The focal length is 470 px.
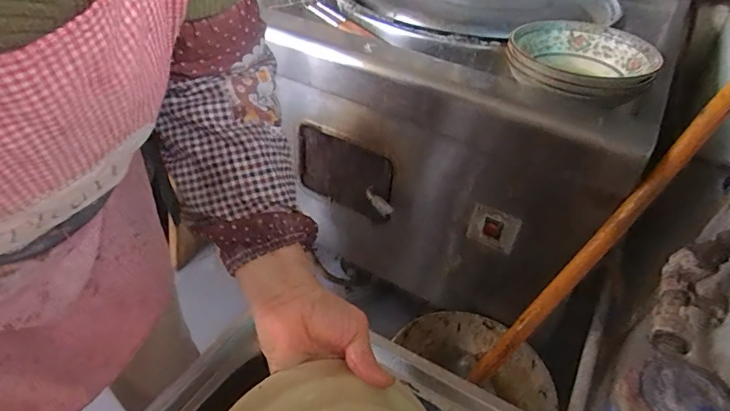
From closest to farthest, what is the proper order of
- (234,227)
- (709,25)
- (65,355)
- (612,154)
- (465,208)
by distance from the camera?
(234,227)
(65,355)
(612,154)
(465,208)
(709,25)

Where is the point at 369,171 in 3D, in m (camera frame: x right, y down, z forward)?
(0.009, -0.066, 0.916)

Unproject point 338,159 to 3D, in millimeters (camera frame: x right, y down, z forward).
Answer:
(-53, -92, 940)

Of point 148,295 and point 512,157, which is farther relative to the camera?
point 512,157

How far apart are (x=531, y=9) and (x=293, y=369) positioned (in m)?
0.866

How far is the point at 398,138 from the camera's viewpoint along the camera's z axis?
83.3 cm

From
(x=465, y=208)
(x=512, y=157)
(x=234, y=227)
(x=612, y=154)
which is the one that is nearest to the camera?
(x=234, y=227)

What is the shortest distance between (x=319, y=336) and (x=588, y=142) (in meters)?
0.508

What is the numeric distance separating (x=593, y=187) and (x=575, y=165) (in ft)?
0.135

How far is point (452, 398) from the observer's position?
47.5cm

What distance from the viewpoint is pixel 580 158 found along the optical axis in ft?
2.267

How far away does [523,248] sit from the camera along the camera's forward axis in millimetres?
811

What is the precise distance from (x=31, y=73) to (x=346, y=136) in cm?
73.3

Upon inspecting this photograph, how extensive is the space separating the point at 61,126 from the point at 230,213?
180 mm

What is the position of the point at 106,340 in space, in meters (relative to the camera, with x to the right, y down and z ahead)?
(-0.356, 0.186, 0.641)

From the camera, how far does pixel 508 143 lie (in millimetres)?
754

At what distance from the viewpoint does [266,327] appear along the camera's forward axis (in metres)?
0.383

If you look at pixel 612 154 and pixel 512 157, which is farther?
pixel 512 157

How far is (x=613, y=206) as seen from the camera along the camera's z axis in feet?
2.245

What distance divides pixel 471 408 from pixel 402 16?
2.540 feet

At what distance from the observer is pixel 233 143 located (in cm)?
38.0

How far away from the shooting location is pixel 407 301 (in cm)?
103.1

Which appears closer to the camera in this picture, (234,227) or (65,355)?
(234,227)
